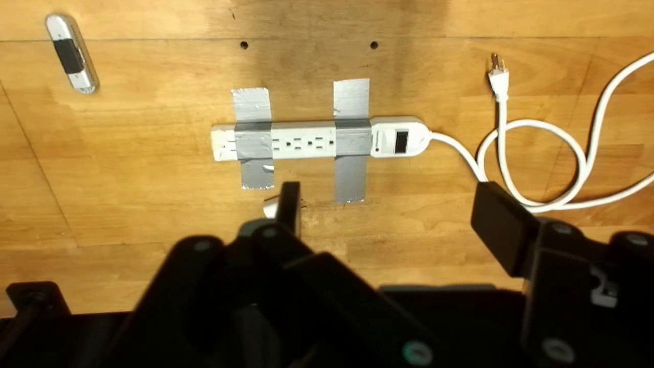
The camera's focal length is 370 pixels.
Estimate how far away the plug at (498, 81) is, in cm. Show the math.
Real size ≈ 5.8 cm
Edge pixels: (498, 56), (498, 101)
Size in the image = 101 − 56 = 45 px
Distance from the camera = focal length × real size ÷ size in the image = 370 × 5.8 ÷ 45 = 47.7 cm
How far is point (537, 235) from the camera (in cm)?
12.6
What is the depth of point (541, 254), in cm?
10.1
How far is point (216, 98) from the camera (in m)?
0.496
